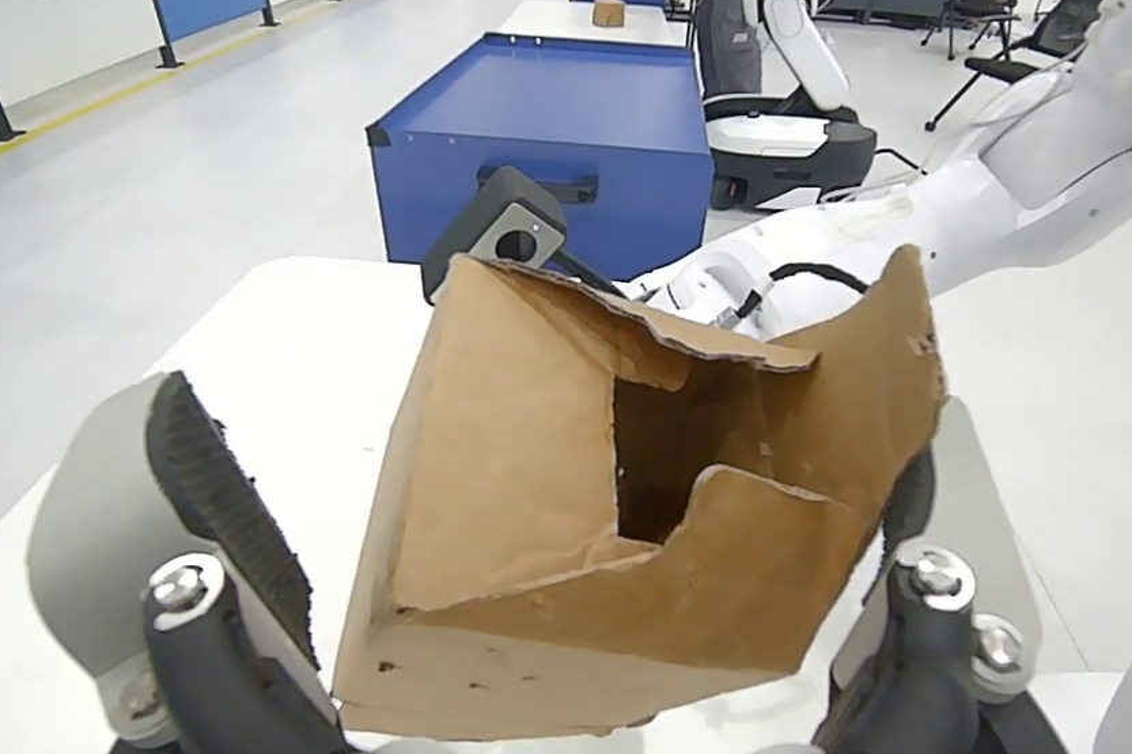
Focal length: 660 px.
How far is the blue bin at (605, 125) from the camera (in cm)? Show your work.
Actual size: about 40.0 cm
Edges: (370, 146), (711, 166)
Apparent size = sqrt((711 - 370)^2 + (166 - 146)^2) = 342 px
Depth = focal length * actual size / apparent size = 660 * 40.0 / 342 = 77.2 cm
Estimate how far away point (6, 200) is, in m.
2.363
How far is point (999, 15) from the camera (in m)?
4.398
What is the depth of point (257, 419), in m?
0.540
